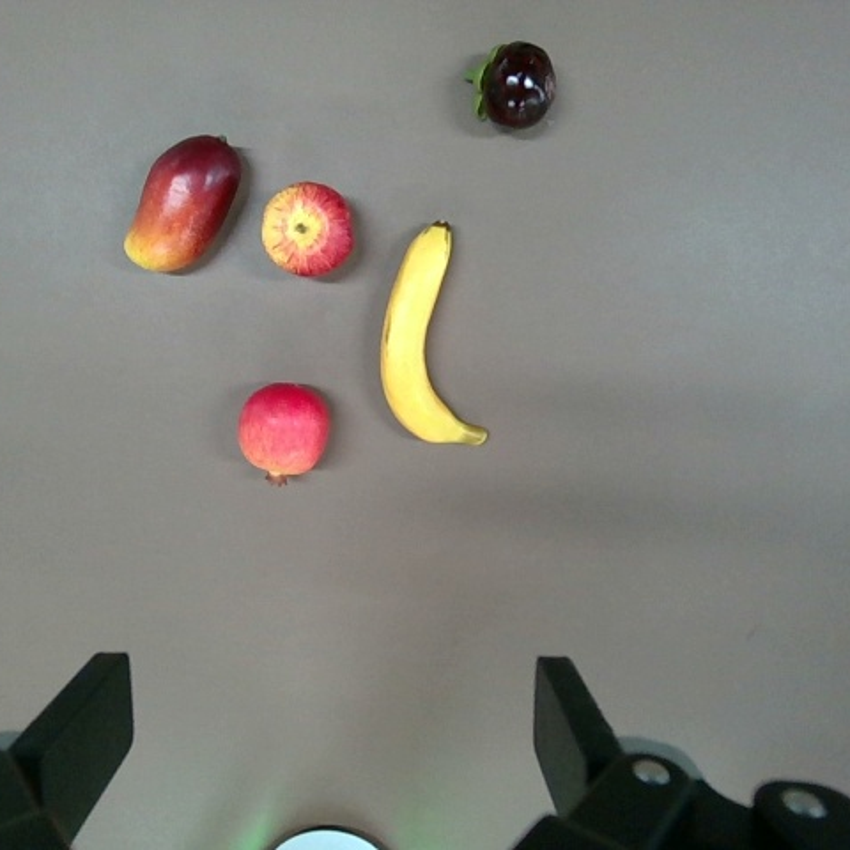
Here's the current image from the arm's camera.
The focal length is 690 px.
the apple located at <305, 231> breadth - 0.069 m
